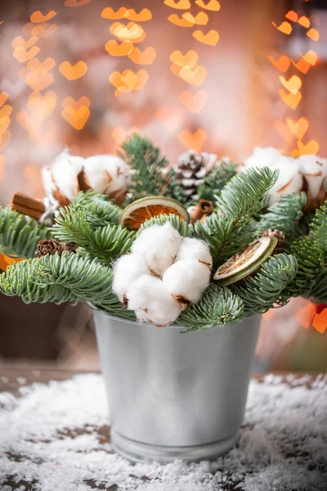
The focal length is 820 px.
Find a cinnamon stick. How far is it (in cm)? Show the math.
Location: (27, 205)
Endpoints: (11, 198), (43, 212)
Size in the image = √((43 − 11)² + (212 − 198)²) = 35 px
True size ≈ 3.2 cm
Depth = focal length × true size / size in the image = 820 × 3.2 / 35 = 75.0 cm
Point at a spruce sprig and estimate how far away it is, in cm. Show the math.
Location: (212, 309)
Endpoints: (176, 322), (241, 299)
Size in the image = √((241 − 176)² + (322 − 299)²) = 69 px
True size ≈ 5.2 cm
Depth = focal length × true size / size in the image = 820 × 5.2 / 69 = 61.8 cm
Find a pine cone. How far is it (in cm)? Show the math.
Location: (192, 171)
Endpoints: (185, 194), (198, 155)
Size in the image = √((198 − 185)² + (194 − 155)²) = 41 px
True size ≈ 3.8 cm
Depth = focal length × true size / size in the image = 820 × 3.8 / 41 = 76.0 cm
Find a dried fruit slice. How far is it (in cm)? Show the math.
Location: (150, 210)
Endpoints: (119, 216), (182, 205)
Size in the image = √((182 − 119)² + (216 − 205)²) = 64 px
True size ≈ 5.2 cm
Depth = focal length × true size / size in the image = 820 × 5.2 / 64 = 66.6 cm
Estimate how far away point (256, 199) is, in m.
0.645
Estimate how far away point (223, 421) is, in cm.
70.3
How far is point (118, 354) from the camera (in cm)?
69.0
